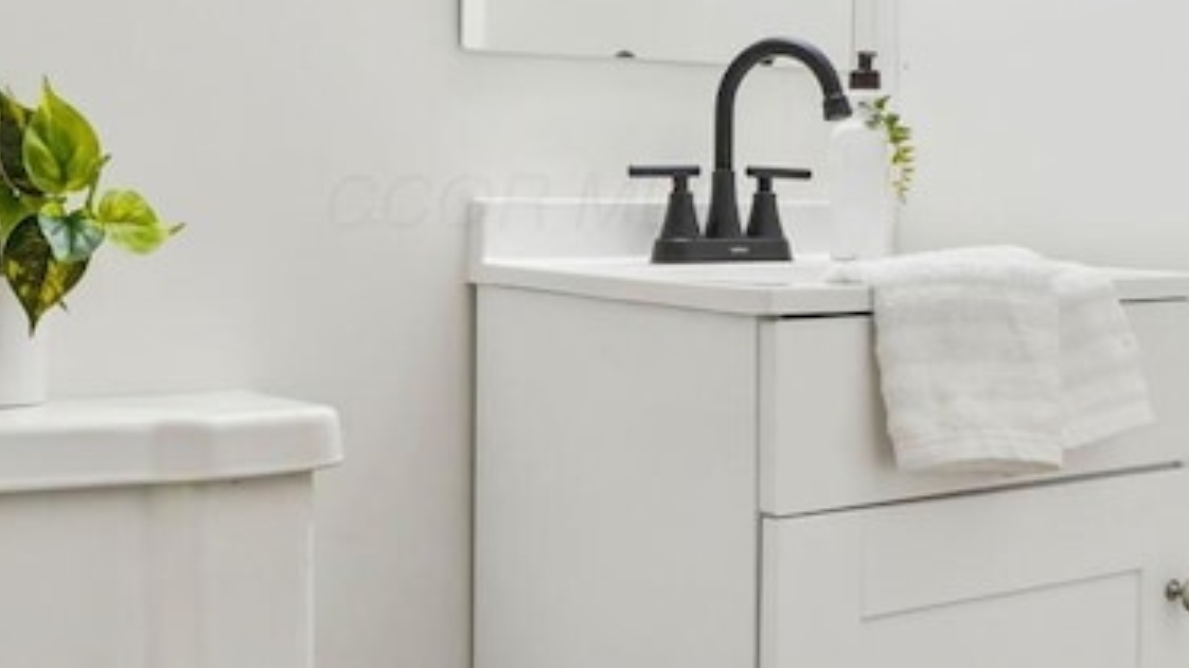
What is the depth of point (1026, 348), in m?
1.09
